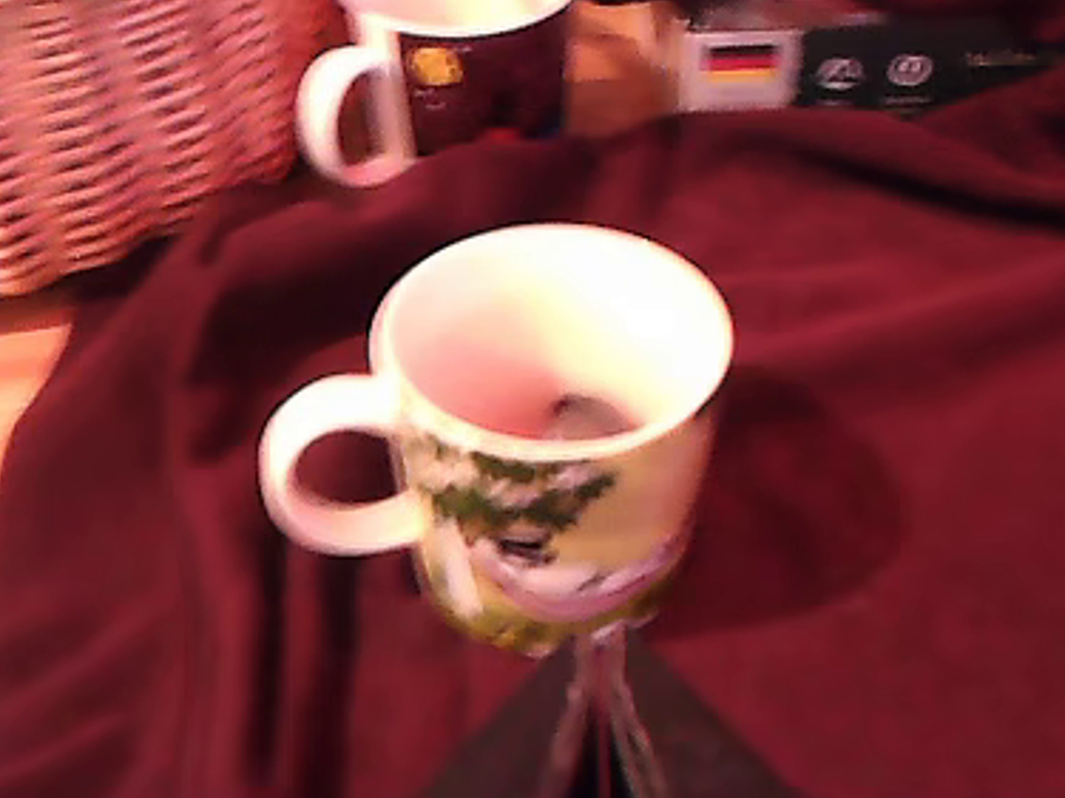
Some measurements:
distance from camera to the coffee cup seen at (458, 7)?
47.9 cm
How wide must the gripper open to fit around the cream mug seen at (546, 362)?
8.6 cm
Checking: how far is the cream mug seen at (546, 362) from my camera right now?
35.0 cm
